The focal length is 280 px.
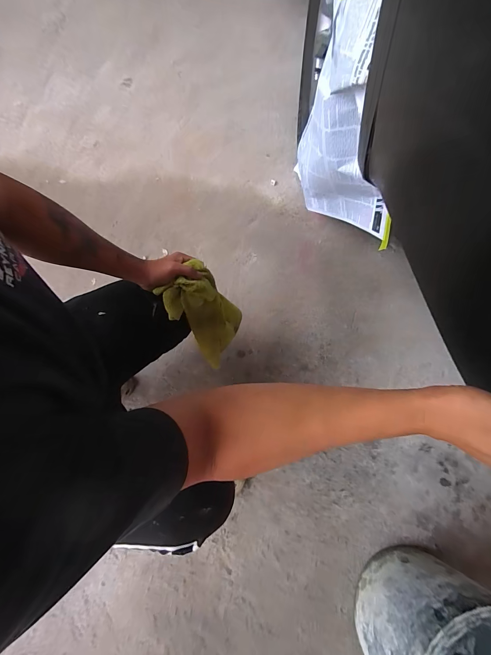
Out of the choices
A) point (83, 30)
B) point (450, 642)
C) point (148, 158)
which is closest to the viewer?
point (450, 642)

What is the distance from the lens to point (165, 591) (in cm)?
65.6

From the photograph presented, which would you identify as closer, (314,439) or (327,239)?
(314,439)

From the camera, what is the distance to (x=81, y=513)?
8.29 inches

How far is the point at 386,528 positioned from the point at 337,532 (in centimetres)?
12.0

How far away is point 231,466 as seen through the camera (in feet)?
0.89

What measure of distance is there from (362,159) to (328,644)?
1014 millimetres

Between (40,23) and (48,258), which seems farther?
(40,23)

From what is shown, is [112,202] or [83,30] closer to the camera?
[112,202]

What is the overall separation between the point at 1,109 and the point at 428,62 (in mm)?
1401

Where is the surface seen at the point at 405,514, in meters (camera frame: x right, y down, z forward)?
(0.395, 0.462, 0.700)

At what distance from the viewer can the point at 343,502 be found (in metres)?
0.71

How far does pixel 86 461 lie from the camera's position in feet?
0.77

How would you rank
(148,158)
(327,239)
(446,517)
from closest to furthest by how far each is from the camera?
(446,517), (327,239), (148,158)

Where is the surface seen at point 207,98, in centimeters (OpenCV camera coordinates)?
(-15.2, -91.9, 114.0)

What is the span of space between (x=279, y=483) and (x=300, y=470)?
0.06 meters

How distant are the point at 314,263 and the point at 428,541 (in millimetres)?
787

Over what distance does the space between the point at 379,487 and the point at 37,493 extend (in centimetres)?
76.2

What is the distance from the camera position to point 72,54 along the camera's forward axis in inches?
46.34

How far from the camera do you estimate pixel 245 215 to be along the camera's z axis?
98.4 centimetres

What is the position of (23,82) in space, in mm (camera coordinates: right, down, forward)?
(-852, -941, 1092)

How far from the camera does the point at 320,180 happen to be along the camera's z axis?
0.74 meters

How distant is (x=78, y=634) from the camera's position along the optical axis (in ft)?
2.06
